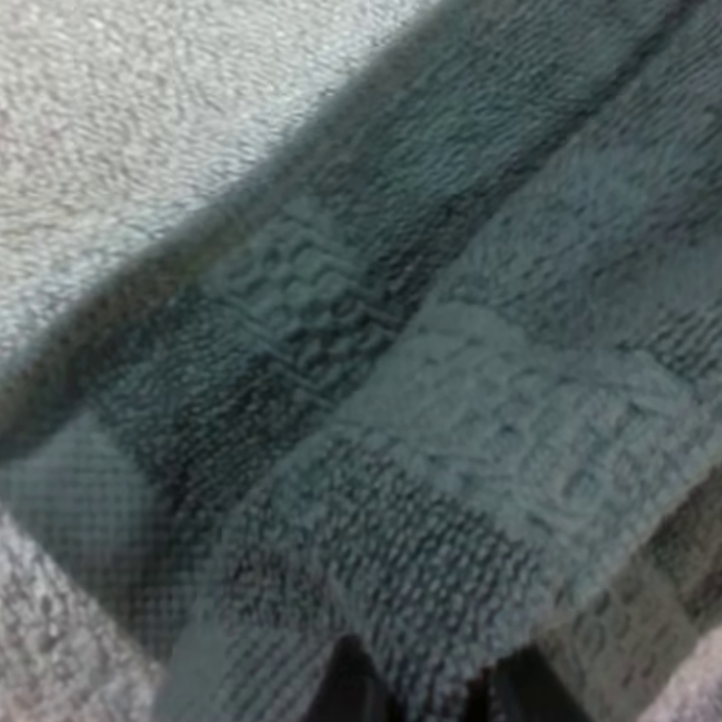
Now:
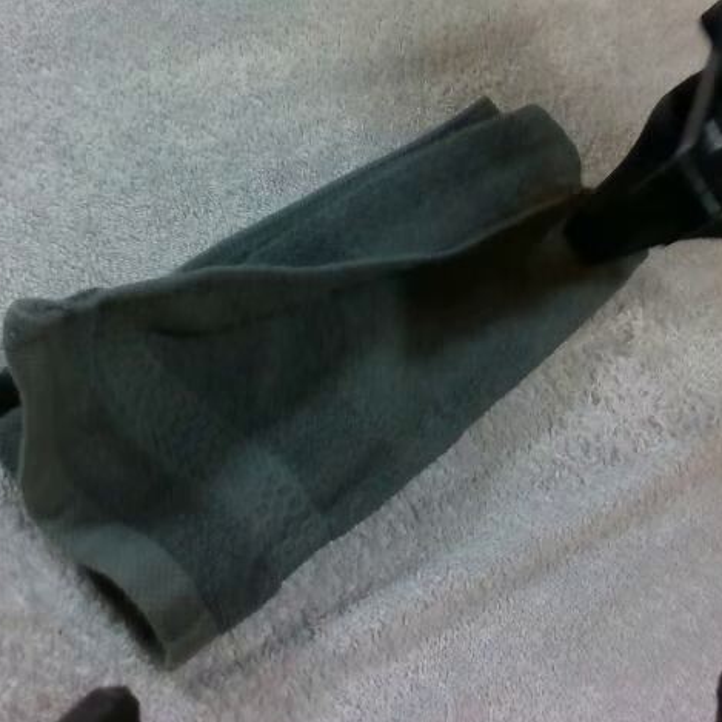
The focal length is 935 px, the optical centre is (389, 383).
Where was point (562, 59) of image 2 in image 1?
out of view
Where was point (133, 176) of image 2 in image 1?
out of view
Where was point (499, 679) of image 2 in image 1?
out of view
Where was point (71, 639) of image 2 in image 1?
out of view
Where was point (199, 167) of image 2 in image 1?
out of view
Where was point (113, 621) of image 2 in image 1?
out of view
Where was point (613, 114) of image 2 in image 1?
out of view
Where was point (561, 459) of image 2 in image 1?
out of view
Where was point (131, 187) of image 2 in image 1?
out of view
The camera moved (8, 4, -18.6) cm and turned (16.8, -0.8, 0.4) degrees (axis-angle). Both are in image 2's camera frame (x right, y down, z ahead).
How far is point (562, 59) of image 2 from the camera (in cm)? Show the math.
In image 1: out of view, so can't triangulate
Depth by eye: about 45.8 cm
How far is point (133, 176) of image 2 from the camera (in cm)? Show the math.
In image 1: out of view, so can't triangulate
Depth by eye: about 35.7 cm
